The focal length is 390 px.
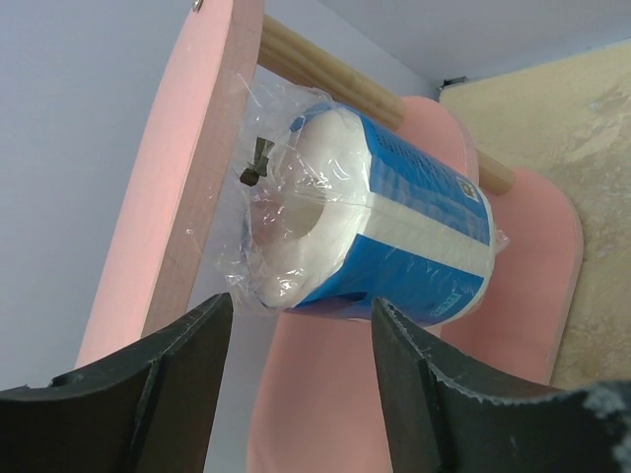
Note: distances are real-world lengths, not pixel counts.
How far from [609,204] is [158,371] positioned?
1.329 feet

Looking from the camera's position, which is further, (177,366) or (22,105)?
(22,105)

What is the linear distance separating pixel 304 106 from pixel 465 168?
4.97 inches

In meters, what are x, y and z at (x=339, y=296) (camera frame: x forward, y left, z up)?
(0.165, -0.008, -0.024)

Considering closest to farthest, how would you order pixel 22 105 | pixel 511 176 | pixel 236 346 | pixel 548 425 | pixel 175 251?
pixel 548 425 < pixel 175 251 < pixel 22 105 < pixel 511 176 < pixel 236 346

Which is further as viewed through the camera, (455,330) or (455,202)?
(455,330)

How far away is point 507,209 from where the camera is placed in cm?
39.9

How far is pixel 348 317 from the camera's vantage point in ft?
0.618

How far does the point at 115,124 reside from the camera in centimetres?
37.3

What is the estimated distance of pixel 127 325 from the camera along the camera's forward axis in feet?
0.574

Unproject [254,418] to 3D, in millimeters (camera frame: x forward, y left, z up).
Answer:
(377, 66, -176)

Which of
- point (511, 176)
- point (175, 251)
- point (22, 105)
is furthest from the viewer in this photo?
point (511, 176)

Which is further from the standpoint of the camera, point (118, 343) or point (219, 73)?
point (118, 343)

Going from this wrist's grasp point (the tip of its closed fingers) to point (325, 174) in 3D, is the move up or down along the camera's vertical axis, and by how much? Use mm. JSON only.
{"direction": "up", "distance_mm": 52}

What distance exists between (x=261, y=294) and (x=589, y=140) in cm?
37.7

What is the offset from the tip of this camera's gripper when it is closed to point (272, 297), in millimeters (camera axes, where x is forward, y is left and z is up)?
(19, 13, -1)

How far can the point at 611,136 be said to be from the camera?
1.181 ft

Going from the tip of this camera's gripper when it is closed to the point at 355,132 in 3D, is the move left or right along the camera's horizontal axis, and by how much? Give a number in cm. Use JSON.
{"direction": "right", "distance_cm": 2.3}

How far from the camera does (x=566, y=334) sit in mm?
351

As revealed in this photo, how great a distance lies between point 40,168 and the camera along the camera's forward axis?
1.129 ft

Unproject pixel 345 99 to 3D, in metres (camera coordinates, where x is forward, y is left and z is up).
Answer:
(0.281, -0.017, 0.103)

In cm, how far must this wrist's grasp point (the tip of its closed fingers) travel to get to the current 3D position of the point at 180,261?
5.2

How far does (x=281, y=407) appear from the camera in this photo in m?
0.347

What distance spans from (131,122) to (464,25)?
38.6 cm

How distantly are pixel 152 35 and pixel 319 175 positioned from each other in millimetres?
327

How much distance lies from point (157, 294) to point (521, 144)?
42.7cm

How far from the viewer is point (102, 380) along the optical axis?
0.070m
